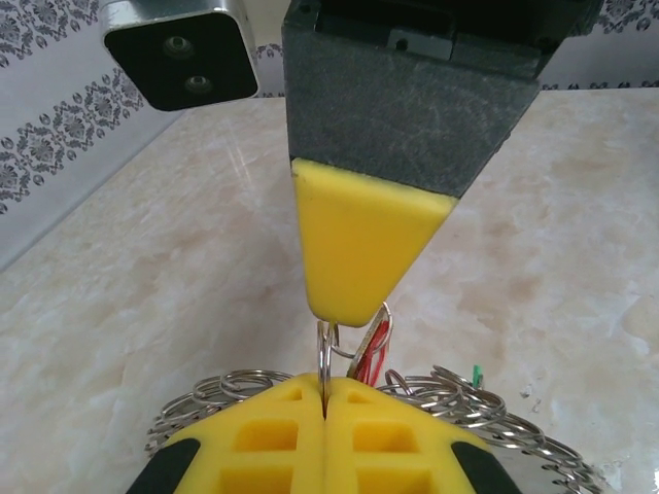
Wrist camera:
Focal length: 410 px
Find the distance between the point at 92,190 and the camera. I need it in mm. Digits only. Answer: 593
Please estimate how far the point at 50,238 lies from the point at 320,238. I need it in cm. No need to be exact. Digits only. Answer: 54
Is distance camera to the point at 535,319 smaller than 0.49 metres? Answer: yes
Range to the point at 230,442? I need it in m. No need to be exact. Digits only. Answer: 0.06
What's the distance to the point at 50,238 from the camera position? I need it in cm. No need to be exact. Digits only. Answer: 51
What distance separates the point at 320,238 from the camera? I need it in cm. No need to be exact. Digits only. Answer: 9
